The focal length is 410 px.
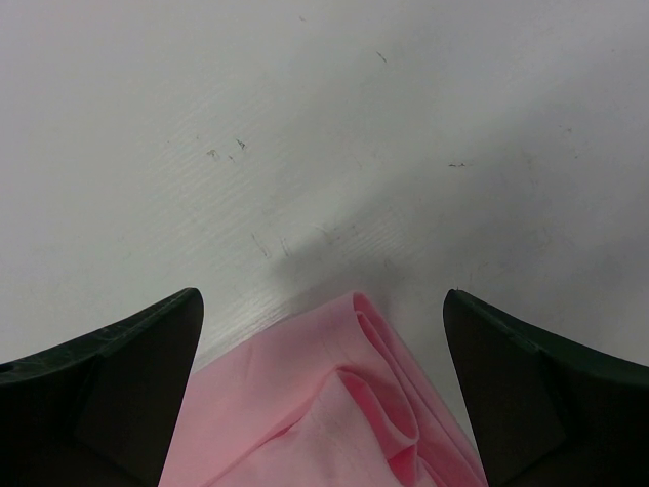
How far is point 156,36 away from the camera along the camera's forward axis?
0.688ft

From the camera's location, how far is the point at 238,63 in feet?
0.653

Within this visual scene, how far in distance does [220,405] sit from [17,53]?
231mm

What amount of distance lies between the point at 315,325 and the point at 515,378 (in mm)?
107

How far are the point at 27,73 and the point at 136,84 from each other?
0.245ft

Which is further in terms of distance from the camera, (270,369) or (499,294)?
(270,369)

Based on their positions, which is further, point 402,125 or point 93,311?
point 93,311

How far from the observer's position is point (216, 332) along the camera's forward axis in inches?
7.96

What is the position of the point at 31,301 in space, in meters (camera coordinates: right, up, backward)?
(-0.168, -0.034, -0.228)

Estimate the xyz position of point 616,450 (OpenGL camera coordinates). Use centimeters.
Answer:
(4.4, -3.1, -6.0)

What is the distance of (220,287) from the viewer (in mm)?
201

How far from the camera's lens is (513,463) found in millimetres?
94

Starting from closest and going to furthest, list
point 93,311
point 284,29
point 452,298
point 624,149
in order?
point 452,298, point 624,149, point 284,29, point 93,311

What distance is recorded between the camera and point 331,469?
181mm

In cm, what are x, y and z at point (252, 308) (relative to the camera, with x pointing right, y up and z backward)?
(-3.5, -3.2, -19.8)

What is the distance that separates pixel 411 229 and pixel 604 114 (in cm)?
9.0

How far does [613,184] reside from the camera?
0.532 ft

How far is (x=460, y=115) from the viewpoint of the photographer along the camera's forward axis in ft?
0.575

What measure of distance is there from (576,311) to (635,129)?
0.076 meters

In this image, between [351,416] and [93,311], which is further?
[93,311]

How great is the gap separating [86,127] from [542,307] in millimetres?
246

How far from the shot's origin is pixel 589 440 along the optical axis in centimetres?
6.6

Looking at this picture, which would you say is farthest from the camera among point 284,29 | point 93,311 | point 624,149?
point 93,311
